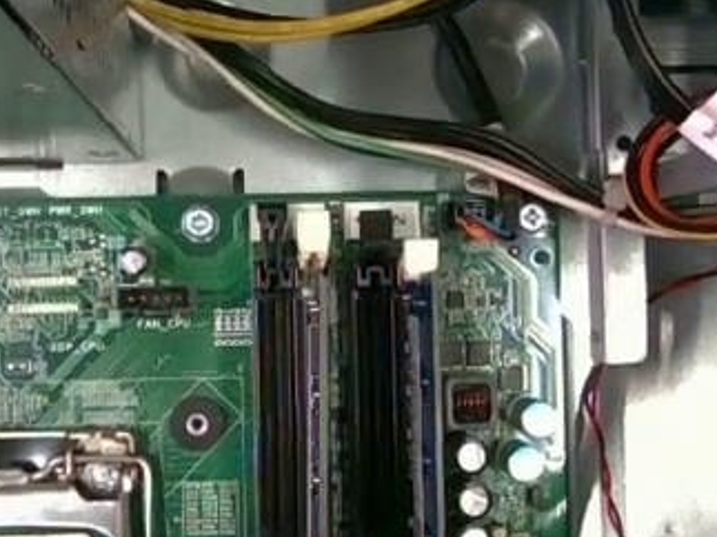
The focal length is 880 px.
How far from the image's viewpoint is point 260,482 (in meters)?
0.186

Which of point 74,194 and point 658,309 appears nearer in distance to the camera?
point 74,194

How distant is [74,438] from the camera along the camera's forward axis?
182mm

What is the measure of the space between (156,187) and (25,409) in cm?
5.7

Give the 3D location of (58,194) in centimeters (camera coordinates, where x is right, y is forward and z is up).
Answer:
(-6.7, 19.0, 1.7)

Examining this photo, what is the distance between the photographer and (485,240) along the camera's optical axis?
0.197 metres

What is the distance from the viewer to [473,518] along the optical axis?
0.621ft

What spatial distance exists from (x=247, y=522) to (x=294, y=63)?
0.104 meters

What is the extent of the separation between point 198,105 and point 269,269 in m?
0.044

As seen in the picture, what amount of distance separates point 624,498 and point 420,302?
0.082 m

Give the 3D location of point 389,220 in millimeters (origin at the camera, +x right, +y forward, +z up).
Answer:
(6, 178, 10)

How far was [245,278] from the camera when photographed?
190mm

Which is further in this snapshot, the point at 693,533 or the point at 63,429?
the point at 693,533

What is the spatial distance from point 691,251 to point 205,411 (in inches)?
4.73

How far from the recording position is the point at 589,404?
207 mm

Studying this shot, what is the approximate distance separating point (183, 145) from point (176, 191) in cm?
1.1

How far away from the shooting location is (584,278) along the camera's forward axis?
0.208 meters

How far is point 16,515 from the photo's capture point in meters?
0.178

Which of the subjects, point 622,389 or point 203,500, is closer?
point 203,500

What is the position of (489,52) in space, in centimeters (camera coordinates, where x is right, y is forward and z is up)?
(3.0, 21.0, 5.0)

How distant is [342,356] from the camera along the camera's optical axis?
0.179m
